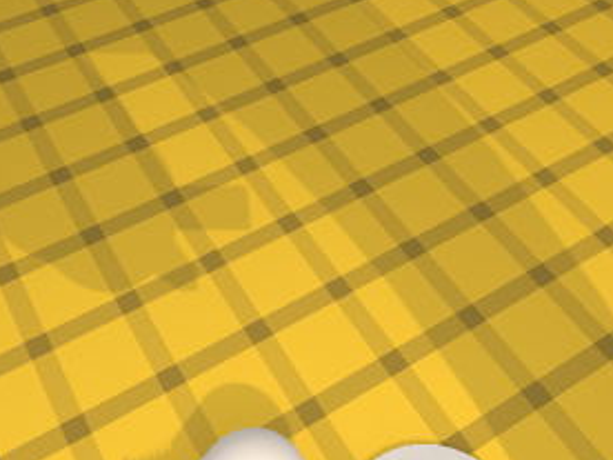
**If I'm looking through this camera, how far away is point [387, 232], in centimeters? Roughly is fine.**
The distance from the camera to point [387, 232] is 37 cm.

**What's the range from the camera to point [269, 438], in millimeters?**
The distance between the lens and point [269, 438] is 250 mm.

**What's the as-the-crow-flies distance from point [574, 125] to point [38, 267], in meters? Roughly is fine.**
The distance from point [574, 125] to point [38, 267] is 0.38 m.

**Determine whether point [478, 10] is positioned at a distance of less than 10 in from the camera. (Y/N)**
N.

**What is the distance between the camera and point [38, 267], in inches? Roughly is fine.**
Point [38, 267] is at a depth of 14 in.

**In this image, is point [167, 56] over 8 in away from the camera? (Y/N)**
Y.

